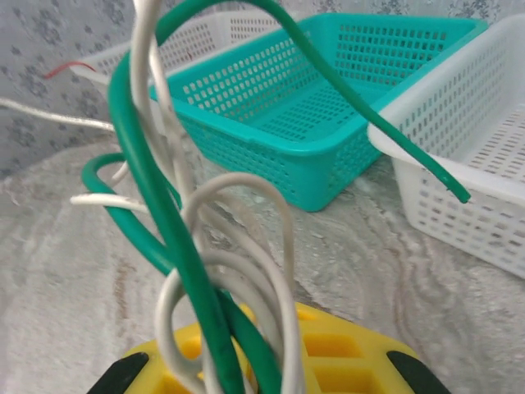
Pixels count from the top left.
- If the goal is to get the white basket at (463, 111) farther from the photo's vertical midline, should I tap its left or right side?
- left
- Was the camera aimed too far right to have the white basket at (463, 111) centred?
- no
